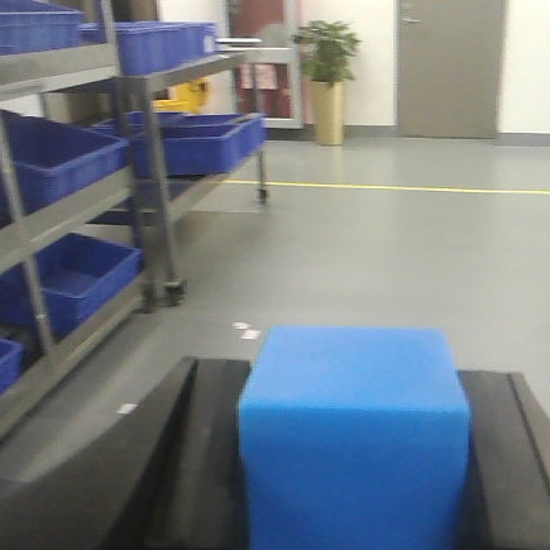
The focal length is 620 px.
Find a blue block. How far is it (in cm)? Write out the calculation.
Position in the image: (355, 414)
Edge pixels: (243, 459), (465, 466)
Apparent span = sqrt((465 - 243)^2 + (466 - 459)^2) = 222 px
Actual span ≈ 3.2 cm
Distance from the camera = focal length * actual span / apparent span = 620 * 3.2 / 222 = 8.9 cm
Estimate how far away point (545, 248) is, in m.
2.867
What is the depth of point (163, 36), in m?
2.571
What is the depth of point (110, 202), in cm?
215.3
